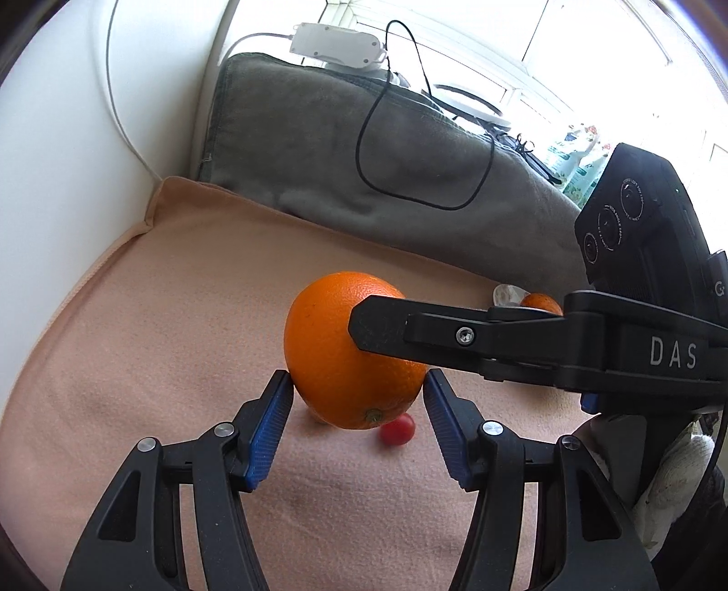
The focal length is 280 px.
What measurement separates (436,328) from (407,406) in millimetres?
49

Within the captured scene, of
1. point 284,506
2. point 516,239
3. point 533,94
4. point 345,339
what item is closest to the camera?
point 345,339

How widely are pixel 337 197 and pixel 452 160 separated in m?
0.143

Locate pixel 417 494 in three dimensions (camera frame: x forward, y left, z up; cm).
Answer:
(15.1, -3.9, -12.8)

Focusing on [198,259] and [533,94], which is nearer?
[198,259]

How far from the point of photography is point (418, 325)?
76 mm

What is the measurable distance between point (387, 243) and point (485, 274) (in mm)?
157

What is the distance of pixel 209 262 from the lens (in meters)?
0.239

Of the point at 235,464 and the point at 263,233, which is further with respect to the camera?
the point at 263,233

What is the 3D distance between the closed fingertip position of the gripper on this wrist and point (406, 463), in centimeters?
9.2

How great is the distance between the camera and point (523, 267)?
0.365 m

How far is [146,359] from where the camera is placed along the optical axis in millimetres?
150

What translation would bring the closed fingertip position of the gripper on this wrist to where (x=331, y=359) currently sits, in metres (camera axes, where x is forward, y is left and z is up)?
(-0.033, 0.009, 0.015)

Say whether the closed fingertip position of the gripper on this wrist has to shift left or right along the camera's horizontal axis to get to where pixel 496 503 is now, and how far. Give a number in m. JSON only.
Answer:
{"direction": "right", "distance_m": 0.032}

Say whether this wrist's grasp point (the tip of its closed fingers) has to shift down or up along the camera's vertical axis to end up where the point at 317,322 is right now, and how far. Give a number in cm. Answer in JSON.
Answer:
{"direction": "up", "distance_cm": 2.7}

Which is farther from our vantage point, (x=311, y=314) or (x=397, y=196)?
(x=397, y=196)

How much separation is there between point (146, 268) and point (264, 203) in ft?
0.545

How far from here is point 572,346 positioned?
47 millimetres

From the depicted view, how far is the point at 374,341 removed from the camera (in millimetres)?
88

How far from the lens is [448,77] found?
76.7 centimetres

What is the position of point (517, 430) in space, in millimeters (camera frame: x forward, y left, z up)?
(218, -153, -124)

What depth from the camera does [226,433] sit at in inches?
2.79

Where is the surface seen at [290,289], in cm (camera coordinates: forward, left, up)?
(25.3, 6.3, 1.1)

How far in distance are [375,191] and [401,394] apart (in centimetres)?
26.6

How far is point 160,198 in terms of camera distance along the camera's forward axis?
23.9 centimetres

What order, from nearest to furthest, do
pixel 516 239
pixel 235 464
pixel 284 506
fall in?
pixel 235 464, pixel 284 506, pixel 516 239
